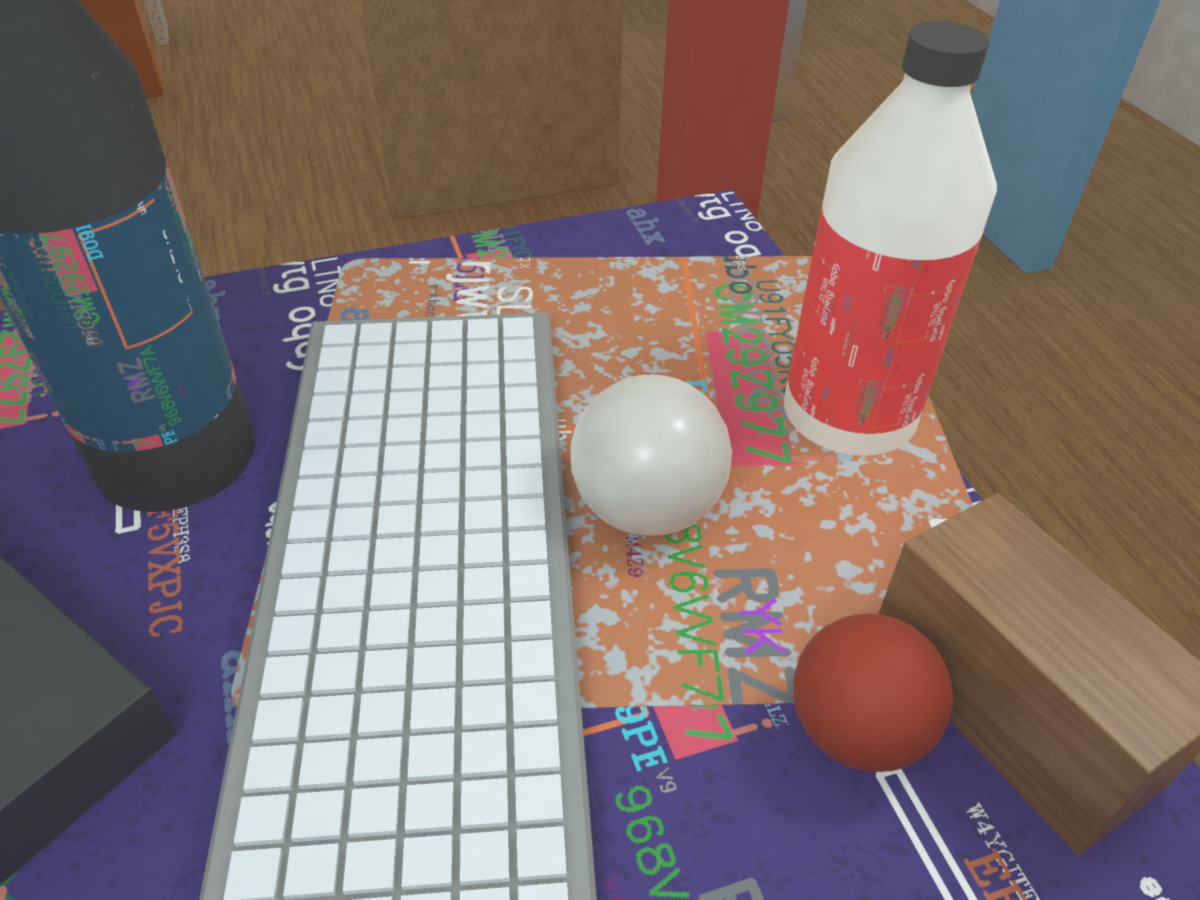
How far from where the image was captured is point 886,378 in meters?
0.455

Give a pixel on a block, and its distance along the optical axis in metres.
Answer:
[1050, 669], 0.332 metres

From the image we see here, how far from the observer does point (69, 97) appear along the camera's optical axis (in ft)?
1.092

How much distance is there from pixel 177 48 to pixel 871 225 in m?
3.087

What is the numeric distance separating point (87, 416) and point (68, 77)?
0.145m

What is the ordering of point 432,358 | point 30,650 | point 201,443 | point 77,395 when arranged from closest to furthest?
point 30,650 → point 77,395 → point 201,443 → point 432,358

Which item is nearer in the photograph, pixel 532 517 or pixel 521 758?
pixel 521 758

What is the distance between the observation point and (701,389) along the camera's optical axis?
1.721 feet

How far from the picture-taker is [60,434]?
0.493 m

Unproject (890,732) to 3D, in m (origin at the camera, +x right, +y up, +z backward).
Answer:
(0.099, -0.096, -0.337)

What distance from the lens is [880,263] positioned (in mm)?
415

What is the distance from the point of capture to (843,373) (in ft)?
1.510

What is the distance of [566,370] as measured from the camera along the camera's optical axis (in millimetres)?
534

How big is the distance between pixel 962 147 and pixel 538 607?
9.83 inches

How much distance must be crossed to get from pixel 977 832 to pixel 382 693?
22.4 centimetres

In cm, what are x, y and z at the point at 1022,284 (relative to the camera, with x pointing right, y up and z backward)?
(92.4, 36.2, -216.0)

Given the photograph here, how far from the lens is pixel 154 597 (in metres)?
0.424

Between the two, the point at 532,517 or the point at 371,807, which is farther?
the point at 532,517
